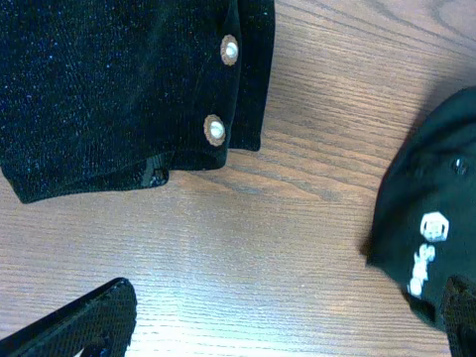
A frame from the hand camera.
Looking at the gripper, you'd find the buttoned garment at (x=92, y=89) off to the left in this shot.
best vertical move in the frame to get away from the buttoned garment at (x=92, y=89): down
